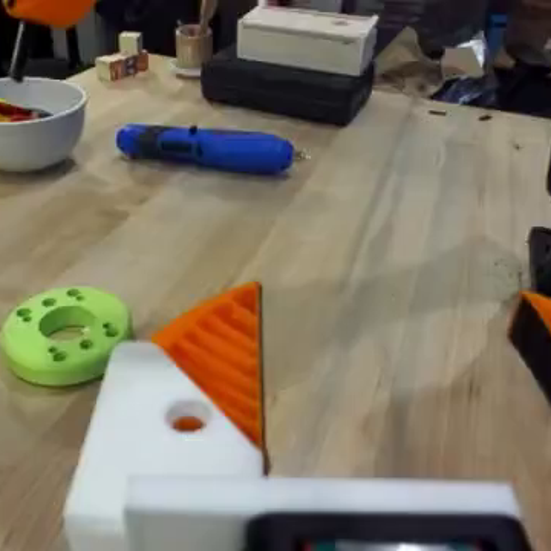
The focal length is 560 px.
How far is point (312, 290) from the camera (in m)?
0.475
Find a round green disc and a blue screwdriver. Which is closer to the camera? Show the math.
Round green disc: pixel (66, 328), depth ≈ 41.5 cm
Blue screwdriver: pixel (225, 150), depth ≈ 62.9 cm
Comparison: 41.5 < 62.9
Closer to the camera: round green disc
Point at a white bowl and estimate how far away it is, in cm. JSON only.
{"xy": [25, 146], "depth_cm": 57.1}
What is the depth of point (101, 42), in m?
2.995
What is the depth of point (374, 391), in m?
0.385
